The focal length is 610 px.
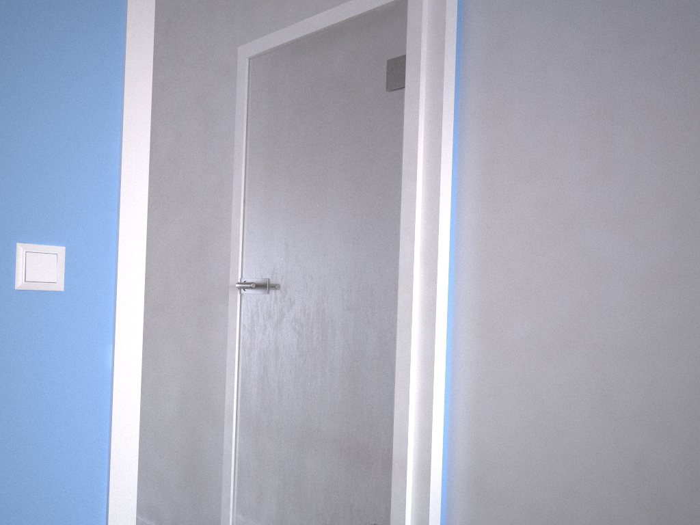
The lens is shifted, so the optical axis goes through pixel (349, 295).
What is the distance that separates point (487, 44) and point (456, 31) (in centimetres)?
11

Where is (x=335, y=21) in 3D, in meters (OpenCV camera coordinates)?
(-0.05, -0.96, 2.11)

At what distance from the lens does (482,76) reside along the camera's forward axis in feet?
6.04

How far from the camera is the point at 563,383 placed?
1626 mm

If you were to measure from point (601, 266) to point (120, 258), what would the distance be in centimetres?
116

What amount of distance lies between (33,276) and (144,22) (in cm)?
53

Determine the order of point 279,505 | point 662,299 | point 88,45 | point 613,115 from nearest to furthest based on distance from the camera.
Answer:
point 88,45
point 662,299
point 613,115
point 279,505

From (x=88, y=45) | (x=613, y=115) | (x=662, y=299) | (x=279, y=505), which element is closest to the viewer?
(x=88, y=45)

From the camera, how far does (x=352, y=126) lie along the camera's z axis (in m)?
2.06

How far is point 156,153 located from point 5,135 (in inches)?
97.2

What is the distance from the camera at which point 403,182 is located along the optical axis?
1.89m

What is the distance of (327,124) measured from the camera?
7.03 feet

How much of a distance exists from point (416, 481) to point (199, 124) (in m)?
2.10

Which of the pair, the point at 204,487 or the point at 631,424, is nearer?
the point at 631,424

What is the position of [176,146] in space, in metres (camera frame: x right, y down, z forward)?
(-0.93, -0.79, 3.22)

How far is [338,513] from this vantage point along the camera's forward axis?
2055 millimetres

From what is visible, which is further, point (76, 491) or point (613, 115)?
point (613, 115)

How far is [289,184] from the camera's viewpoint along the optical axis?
7.44 ft

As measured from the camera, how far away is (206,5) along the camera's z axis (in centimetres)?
304

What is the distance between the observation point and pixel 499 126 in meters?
1.79

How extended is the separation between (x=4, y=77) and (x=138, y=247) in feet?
1.18

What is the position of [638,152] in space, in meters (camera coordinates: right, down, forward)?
(0.72, -0.36, 1.50)

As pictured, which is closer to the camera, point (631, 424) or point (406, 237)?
point (631, 424)
